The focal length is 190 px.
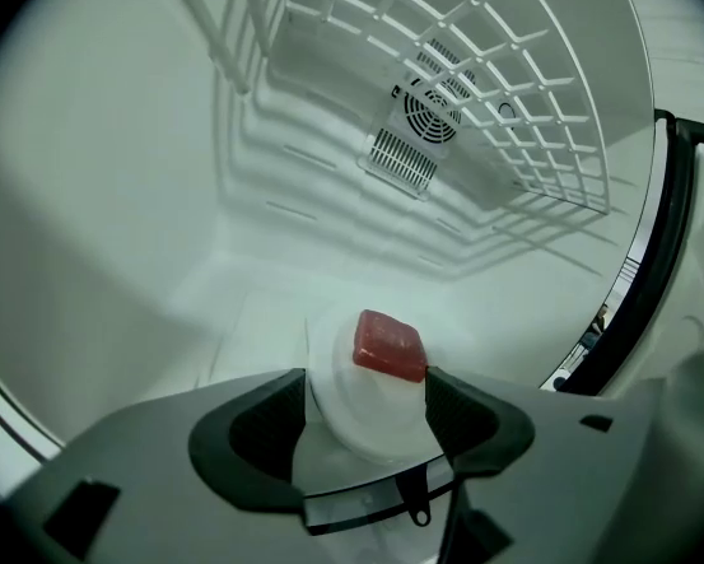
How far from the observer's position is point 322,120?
15.5 centimetres

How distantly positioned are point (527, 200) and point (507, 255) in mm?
88

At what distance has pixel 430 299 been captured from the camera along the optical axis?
32.0 cm

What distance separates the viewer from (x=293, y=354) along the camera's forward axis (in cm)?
14.1

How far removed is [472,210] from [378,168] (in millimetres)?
174

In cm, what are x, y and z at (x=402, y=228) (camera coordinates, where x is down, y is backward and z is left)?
(-7.2, -24.5, -6.8)

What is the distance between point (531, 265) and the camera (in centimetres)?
19.2

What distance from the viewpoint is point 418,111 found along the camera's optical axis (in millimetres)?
158

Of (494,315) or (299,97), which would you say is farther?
(494,315)

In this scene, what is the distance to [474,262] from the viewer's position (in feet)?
0.904

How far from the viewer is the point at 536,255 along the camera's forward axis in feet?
0.612

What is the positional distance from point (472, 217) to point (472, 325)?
17.4 cm

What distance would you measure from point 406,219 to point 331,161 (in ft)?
0.395

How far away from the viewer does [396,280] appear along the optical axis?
285mm

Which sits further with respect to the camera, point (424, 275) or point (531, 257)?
point (424, 275)

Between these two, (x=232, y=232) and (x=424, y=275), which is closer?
(x=232, y=232)

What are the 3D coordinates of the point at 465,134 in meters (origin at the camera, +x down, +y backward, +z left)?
(-0.185, -0.177, -0.139)

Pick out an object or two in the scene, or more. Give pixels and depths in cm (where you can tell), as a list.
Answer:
- plate [362,423]
- wire shelf [474,84]
- fridge [218,265]: 18.0 cm
